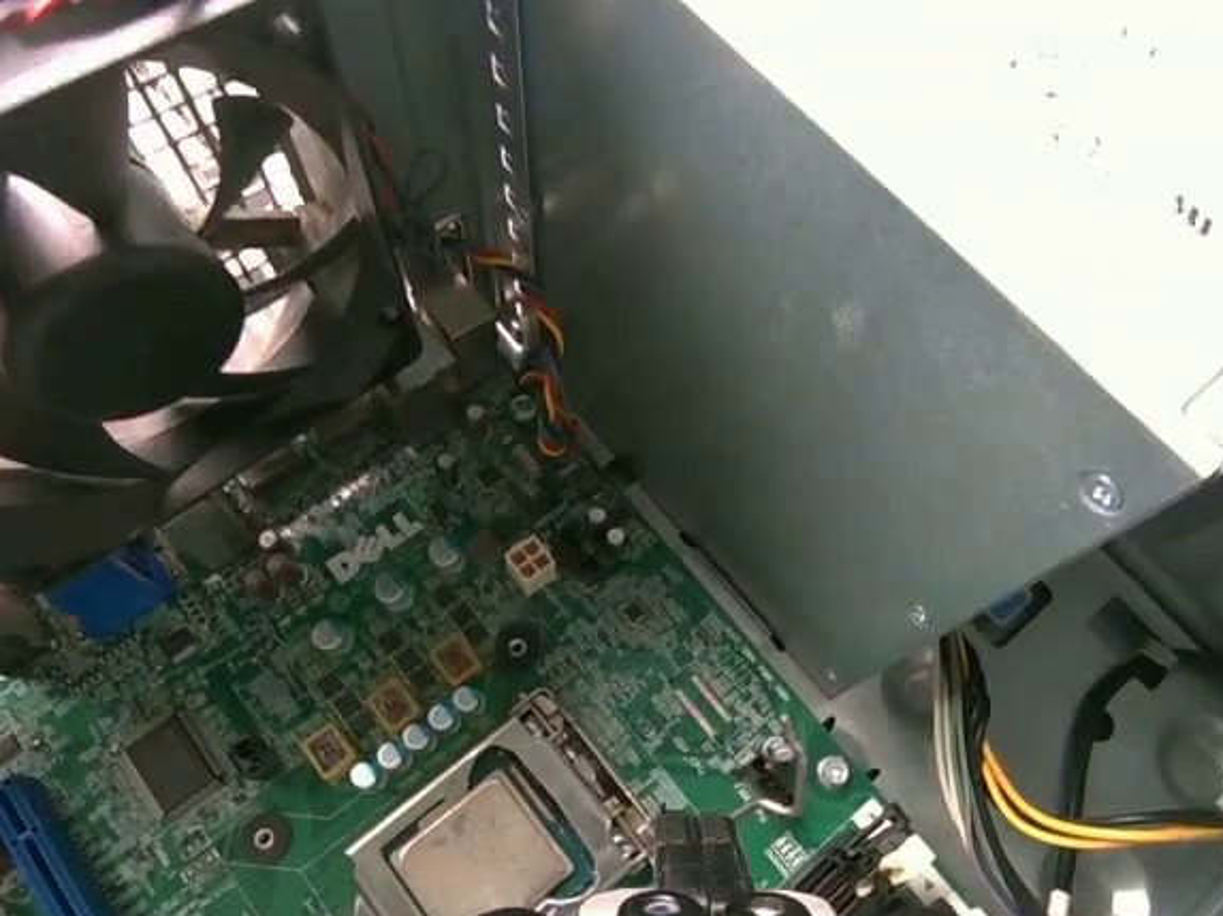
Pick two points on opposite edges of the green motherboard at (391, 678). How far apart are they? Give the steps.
Real span ~ 16.2 cm
Opposite edges: (64, 821), (674, 555)
Apparent span = sqrt((674 - 64)**2 + (821 - 555)**2) = 665 px
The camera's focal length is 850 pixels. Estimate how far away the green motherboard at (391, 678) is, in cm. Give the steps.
Depth = focal length * real span / apparent span = 850 * 16.2 / 665 = 20.7 cm
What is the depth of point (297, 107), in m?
0.126
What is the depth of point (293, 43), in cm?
11.3
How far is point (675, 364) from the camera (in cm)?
18.4
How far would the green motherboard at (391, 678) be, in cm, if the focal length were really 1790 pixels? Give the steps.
Depth = focal length * real span / apparent span = 1790 * 16.2 / 665 = 43.6 cm
